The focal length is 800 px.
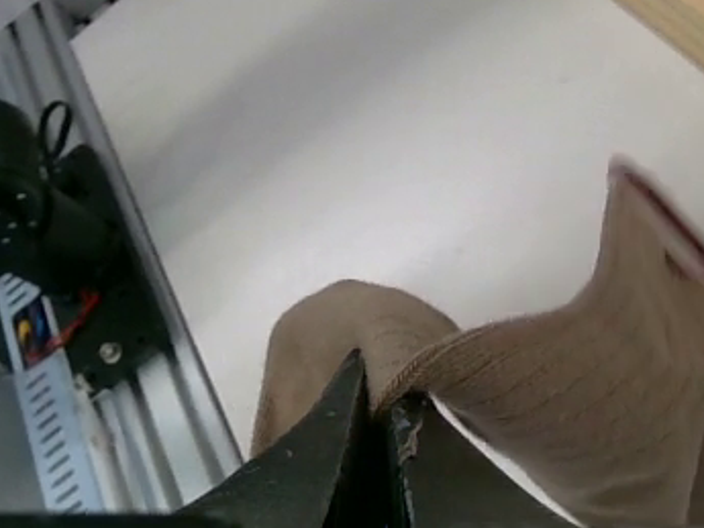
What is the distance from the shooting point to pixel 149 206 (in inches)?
22.36

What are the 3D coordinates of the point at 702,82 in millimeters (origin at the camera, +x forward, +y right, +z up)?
(411, 186, 96)

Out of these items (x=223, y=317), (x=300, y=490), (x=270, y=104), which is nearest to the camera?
(x=300, y=490)

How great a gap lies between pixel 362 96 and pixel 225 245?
131 mm

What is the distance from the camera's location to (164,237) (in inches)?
21.64

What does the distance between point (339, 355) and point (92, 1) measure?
27.90 inches

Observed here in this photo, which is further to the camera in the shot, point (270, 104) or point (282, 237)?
point (270, 104)

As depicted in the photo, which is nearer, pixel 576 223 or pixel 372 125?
pixel 576 223

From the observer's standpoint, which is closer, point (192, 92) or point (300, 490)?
point (300, 490)

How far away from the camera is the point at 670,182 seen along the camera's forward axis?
39.9 centimetres

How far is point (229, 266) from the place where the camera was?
513 millimetres

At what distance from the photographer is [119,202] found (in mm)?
574

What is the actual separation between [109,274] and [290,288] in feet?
0.46

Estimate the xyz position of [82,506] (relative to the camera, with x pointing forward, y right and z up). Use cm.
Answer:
(48.8, -16.1, -14.5)

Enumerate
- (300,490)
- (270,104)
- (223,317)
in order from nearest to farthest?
(300,490) → (223,317) → (270,104)

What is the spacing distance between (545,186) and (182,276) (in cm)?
24.2

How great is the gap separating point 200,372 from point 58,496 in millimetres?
119

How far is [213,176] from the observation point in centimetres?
55.1

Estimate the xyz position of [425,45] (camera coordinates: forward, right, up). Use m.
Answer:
(0.510, 0.048, 0.140)

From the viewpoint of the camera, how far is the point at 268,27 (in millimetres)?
584

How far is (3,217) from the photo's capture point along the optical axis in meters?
0.46

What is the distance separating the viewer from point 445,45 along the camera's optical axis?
501 mm

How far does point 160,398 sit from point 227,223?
11.9cm
